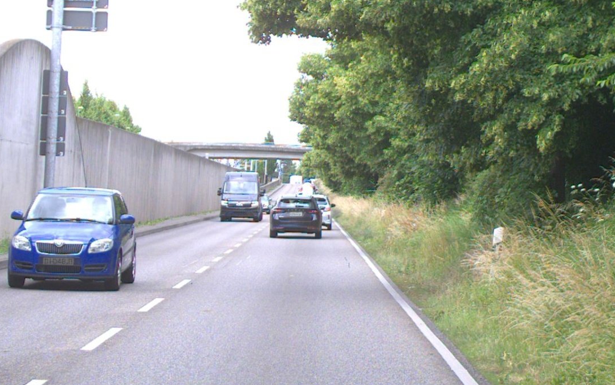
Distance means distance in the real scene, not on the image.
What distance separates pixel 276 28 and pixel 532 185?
474cm

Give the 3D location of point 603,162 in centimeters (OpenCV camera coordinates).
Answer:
(520, -53, 3434)

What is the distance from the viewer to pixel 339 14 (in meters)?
29.8

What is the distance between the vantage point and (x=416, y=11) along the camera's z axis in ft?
92.9

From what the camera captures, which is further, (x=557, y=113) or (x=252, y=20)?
(x=252, y=20)

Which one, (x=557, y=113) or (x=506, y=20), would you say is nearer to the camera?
(x=557, y=113)

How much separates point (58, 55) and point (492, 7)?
62.9ft

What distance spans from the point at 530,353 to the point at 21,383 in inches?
212

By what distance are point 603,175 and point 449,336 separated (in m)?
13.1

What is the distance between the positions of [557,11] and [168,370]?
13098 millimetres

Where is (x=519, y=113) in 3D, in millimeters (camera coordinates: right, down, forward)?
(3109, -1144, 28682)

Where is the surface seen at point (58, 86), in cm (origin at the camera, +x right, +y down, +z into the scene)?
(-589, -249, 4631)

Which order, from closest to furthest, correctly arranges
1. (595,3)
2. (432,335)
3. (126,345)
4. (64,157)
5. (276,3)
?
1. (126,345)
2. (432,335)
3. (595,3)
4. (276,3)
5. (64,157)

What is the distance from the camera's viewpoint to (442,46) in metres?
32.2

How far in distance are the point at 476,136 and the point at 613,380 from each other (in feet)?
57.6

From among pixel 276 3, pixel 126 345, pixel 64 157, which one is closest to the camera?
pixel 126 345

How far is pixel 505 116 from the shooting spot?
1141 inches

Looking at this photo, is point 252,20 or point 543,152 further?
point 252,20

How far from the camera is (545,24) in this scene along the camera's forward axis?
28.2 metres

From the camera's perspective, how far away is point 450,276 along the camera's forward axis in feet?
121

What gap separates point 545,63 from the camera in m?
27.9

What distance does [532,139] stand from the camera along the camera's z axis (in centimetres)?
2822

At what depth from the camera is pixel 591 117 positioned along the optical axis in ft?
109
